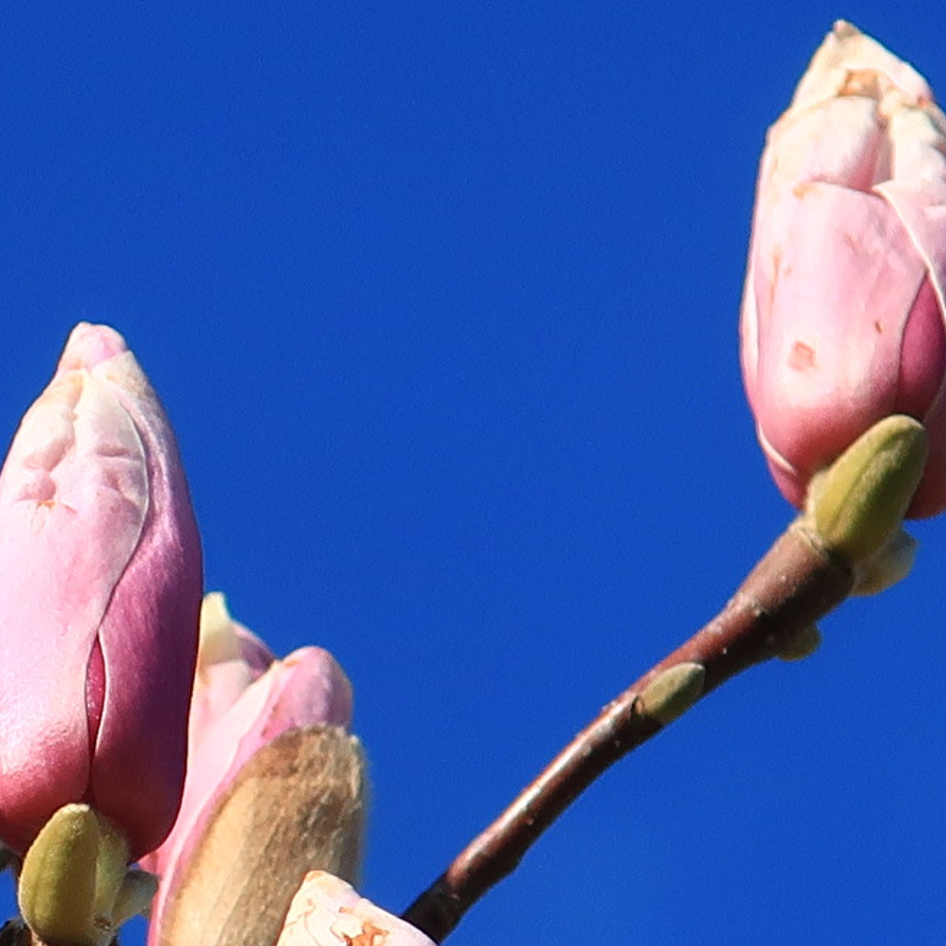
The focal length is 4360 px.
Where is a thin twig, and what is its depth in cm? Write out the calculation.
Location: (650, 710)
Opposite edges: (412, 919), (827, 550)
Size in the image = √((827 - 412)² + (919 - 550)²) = 555 px
Actual size ≈ 6.2 cm
Distance from the camera = focal length × actual size / size in the image = 4360 × 6.2 / 555 = 48.7 cm
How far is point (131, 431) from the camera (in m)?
0.431
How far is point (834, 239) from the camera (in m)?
0.471
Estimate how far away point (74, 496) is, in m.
0.424
